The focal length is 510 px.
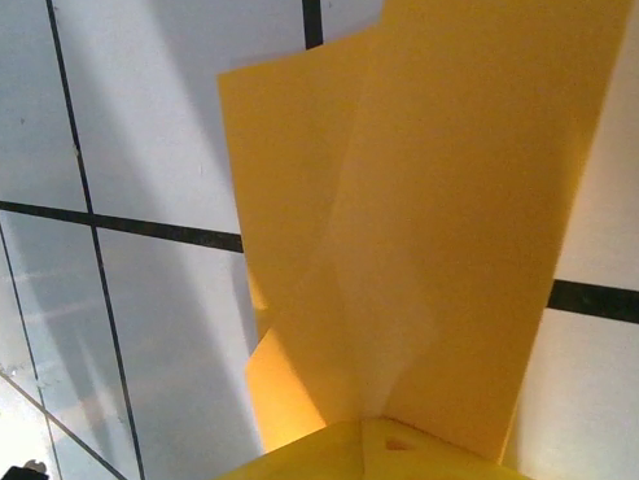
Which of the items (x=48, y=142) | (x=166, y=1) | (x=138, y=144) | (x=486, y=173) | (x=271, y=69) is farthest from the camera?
(x=48, y=142)

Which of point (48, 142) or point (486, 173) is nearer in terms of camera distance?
point (486, 173)

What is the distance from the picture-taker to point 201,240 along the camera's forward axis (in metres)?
0.118

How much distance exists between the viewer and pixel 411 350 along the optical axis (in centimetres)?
7.7

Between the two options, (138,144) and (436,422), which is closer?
(436,422)

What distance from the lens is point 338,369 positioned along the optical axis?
0.088 m

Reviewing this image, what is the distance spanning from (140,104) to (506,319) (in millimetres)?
98

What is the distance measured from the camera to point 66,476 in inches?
9.80

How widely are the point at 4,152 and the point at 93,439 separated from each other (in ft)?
0.383

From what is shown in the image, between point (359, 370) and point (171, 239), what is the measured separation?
63 millimetres

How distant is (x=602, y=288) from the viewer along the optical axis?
58mm

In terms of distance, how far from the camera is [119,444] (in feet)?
0.610

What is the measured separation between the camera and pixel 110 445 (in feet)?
0.633

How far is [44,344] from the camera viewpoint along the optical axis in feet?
0.733

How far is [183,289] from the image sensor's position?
5.07 inches

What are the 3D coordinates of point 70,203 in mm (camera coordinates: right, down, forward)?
(-79, -12, 167)

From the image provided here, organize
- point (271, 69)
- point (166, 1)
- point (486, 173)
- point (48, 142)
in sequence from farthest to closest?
point (48, 142) → point (166, 1) → point (271, 69) → point (486, 173)

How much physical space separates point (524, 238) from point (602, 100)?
17 millimetres

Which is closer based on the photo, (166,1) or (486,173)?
(486,173)

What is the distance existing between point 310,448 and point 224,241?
50 mm

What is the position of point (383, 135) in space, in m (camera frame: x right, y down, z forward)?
(0.009, -0.014, 0.071)

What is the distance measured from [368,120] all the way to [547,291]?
3.3 cm

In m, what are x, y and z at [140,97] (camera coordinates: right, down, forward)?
(-0.041, -0.033, 0.123)
